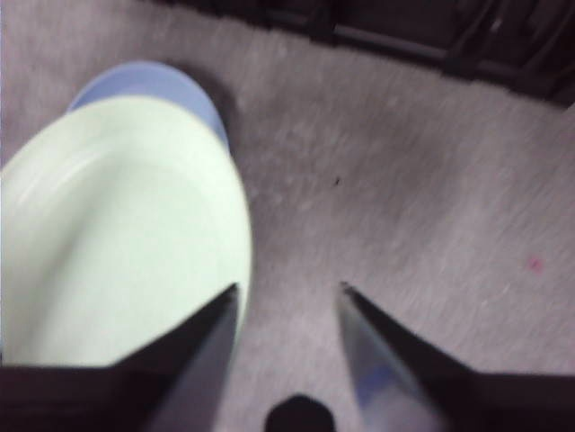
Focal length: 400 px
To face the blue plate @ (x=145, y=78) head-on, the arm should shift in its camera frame up.
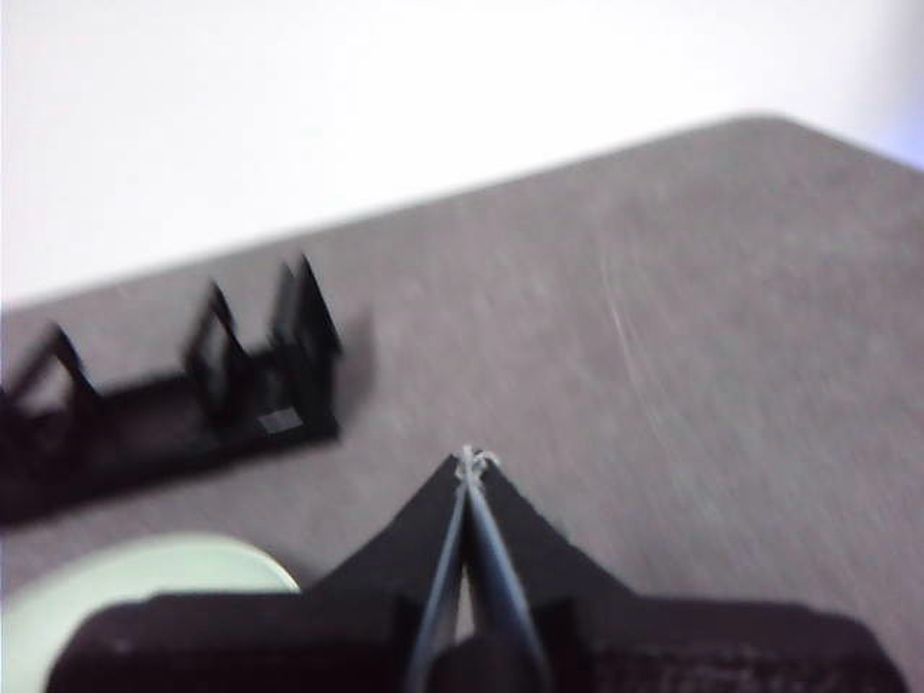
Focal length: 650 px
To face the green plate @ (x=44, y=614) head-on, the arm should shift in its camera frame down.
